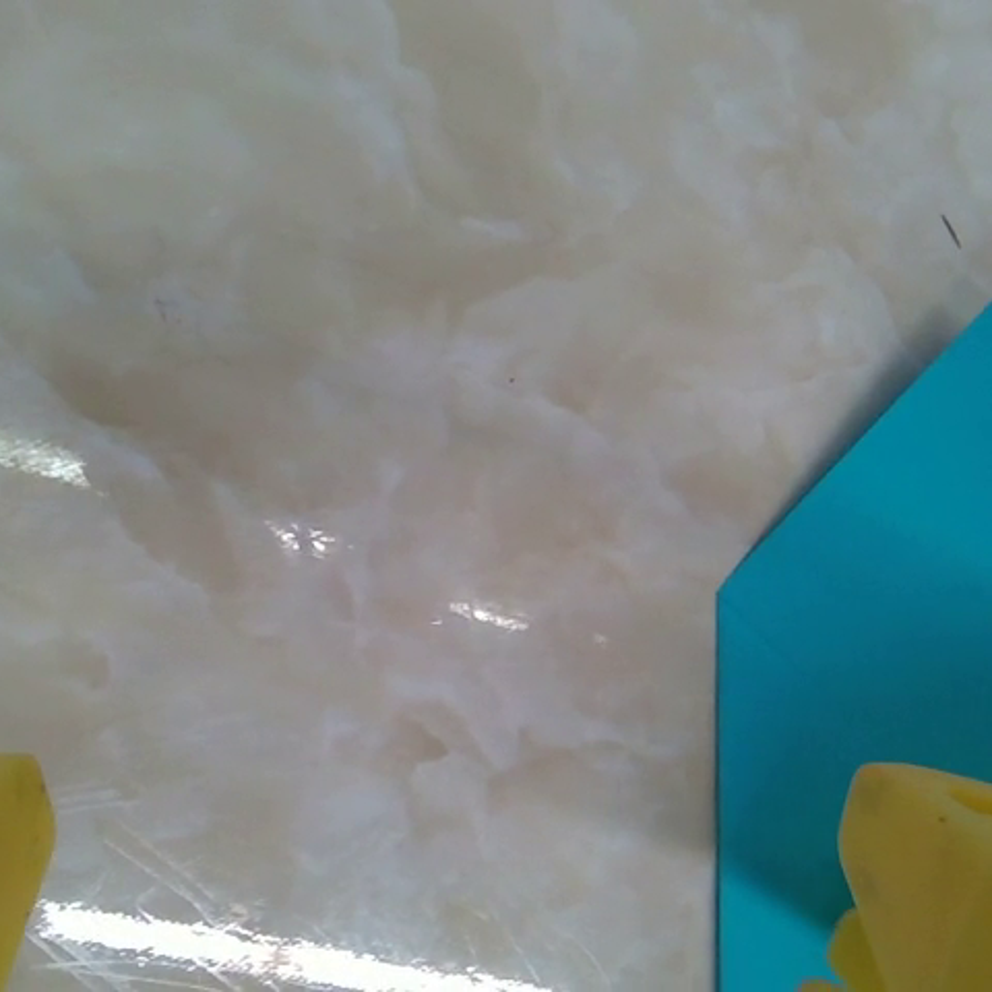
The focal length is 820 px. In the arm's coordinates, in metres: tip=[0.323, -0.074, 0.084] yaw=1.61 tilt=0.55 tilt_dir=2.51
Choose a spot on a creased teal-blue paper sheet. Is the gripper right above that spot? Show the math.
Creased teal-blue paper sheet: pixel (920, 618)
Spot straight below the gripper: (315, 660)
Gap right in the image ≈ 0.149 m
Gap up in the image ≈ 0.002 m
Image right, in the arm's axes = (cos(yaw), sin(yaw)) = (cos(1.61), sin(1.61)) = (-0.039, 0.999)
Image up, in the arm's axes = (-sin(yaw), cos(yaw)) = (-0.999, -0.039)
Move = gap right × image right + gap up × image up = 0.149 × (-0.039, 0.999) + 0.002 × (-0.999, -0.039) = (-0.008, 0.149) m
New position = tip + move = (0.323, -0.074) + (-0.008, 0.149) = (0.315, 0.075) m
Distance to move = √((-0.008)² + 0.149²) = 0.149 m
Lined up (within 0.02 m)? 0.149 ≥ 0.02, so no
